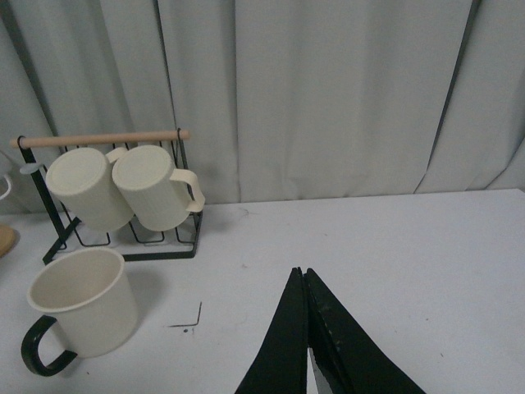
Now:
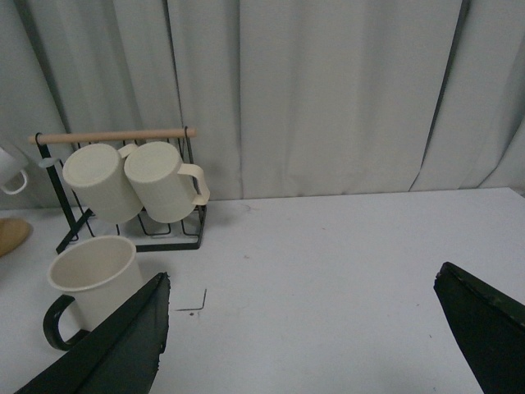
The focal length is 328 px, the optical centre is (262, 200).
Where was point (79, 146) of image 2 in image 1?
[66, 149]
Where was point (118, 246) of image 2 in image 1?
[105, 259]
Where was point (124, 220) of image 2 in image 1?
[114, 228]
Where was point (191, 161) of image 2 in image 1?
[185, 164]
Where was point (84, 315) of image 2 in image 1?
[68, 336]
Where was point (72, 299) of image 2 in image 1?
[54, 320]
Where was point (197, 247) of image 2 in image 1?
[192, 256]
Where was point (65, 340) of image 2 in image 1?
[46, 364]
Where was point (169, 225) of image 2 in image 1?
[162, 232]
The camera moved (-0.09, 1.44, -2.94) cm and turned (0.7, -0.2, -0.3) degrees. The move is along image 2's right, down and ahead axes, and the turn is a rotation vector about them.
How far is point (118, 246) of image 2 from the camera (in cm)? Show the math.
In image 1: (105, 259)
Lens distortion: small
Without the rotation = (105, 259) rotated by (-0.7, 0.2, 0.3) degrees = (106, 262)
Disparity in y = 262 - 246 = 16 px
Pixels from centre = 262 - 200 = 62 px
Depth = (focal length * move down - pixels from centre * move ahead) / disparity = (328 * 1.44 - 62 * (-2.94)) / 16 = (472.32 - (-182.28)) / 16 = 654.6 / 16 = 40.9 cm
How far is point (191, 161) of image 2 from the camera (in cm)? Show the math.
In image 1: (185, 164)
Lens distortion: small
Without the rotation = (185, 164) rotated by (-0.7, 0.2, 0.3) degrees = (186, 168)
Disparity in y = 168 - 161 = 7 px, too small to triangulate
Estimated depth: about 50.6 cm
